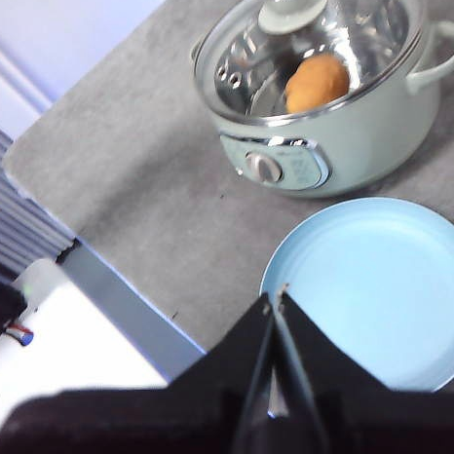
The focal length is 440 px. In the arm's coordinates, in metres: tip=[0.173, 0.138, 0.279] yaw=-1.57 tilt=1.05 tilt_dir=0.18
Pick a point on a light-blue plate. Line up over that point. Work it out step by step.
Light-blue plate: pixel (389, 279)
Where the gripper would land: below the picture
Error right in the picture ~ 0.033 m
Error up in the picture ~ 0.145 m
Picture right, in the arm's axes = (cos(yaw), sin(yaw)) = (cos(-1.57), sin(-1.57)) = (0.001, -1.000)
Picture up, in the arm's axes = (-sin(yaw), cos(yaw)) = (1.000, 0.001)
Move = error right * picture right + error up * picture up = 0.033 * (0.001, -1.000) + 0.145 * (1.000, 0.001) = (0.145, -0.033) m
Goal = tip + move = (0.173, 0.138) + (0.145, -0.033) = (0.318, 0.105) m
Distance to move = sqrt(0.145**2 + (-0.033)**2) = 0.149 m
Lined up to begin with (within 0.02 m)? 0.149 >= 0.02, so no
